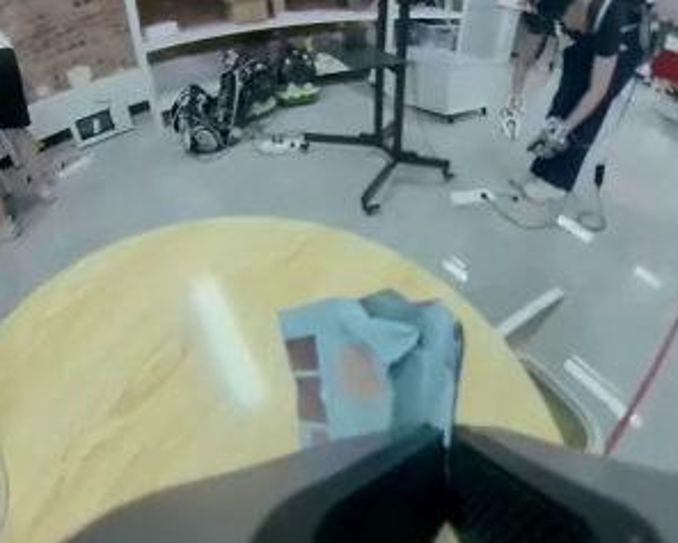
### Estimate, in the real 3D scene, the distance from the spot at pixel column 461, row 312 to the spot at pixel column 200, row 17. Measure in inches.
122.9 inches.

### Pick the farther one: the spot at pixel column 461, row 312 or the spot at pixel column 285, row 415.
The spot at pixel column 461, row 312.

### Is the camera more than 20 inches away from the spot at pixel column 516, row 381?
No.

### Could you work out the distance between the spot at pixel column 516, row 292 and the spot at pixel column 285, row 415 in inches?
45.5 inches.

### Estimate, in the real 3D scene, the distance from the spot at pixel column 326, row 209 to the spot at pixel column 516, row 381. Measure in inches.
55.6 inches.

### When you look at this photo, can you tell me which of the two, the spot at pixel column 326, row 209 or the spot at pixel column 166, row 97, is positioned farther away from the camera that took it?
The spot at pixel column 166, row 97.

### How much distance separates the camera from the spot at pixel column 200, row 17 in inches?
92.5 inches.

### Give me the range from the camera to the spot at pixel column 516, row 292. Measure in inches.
46.4 inches.

